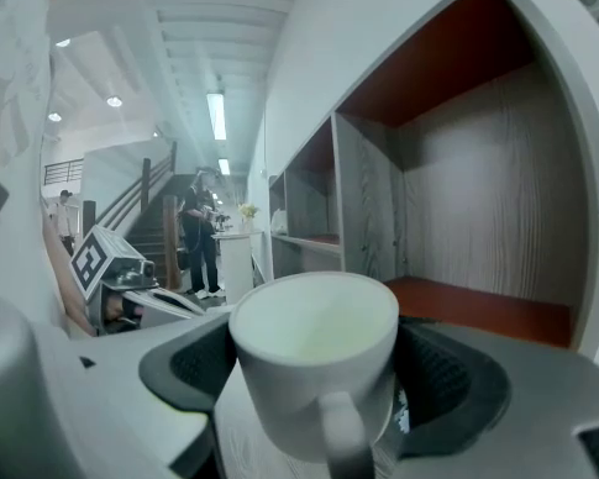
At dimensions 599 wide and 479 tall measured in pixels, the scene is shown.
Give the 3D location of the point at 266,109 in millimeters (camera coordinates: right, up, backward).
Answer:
(-393, 1442, -1781)

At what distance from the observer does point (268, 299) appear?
8.9cm

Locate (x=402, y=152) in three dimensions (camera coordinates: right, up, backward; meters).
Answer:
(0.180, 0.152, -0.278)

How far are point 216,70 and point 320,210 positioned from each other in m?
2.36

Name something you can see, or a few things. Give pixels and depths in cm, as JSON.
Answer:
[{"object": "white cup", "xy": [316, 361], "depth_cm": 5.5}]

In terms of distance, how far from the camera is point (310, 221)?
578 mm

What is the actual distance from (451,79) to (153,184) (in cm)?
535.6

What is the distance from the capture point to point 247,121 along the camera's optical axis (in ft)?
8.67

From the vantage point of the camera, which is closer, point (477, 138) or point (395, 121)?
point (477, 138)

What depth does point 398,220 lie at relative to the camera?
0.937 ft

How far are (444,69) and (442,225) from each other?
0.690ft

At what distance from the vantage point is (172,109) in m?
1.94

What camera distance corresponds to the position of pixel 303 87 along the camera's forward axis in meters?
0.74

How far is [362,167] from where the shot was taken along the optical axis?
25.9 cm

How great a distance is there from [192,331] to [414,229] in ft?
1.06

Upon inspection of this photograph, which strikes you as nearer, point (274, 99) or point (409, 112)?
point (409, 112)

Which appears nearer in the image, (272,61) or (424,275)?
(424,275)

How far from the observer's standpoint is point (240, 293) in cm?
183.5
